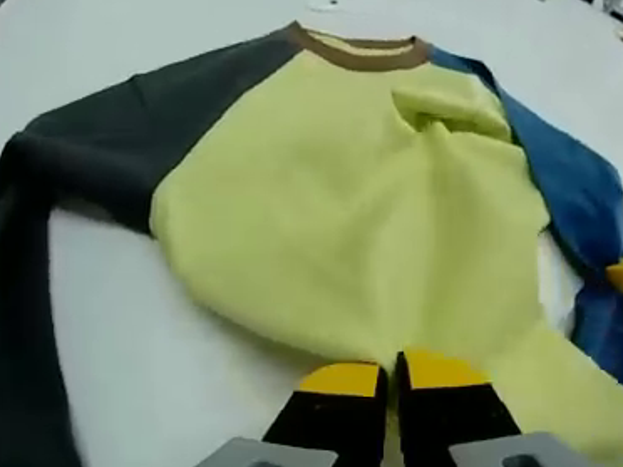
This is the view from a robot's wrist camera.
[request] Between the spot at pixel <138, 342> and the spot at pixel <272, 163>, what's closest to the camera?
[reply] spot at pixel <138, 342>
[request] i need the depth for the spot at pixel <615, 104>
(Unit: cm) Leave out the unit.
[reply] 36.1
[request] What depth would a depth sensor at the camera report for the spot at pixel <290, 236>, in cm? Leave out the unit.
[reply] 15.8
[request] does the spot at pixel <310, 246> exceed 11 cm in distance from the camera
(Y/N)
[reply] Y
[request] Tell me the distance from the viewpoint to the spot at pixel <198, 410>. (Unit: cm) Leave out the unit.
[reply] 13.5
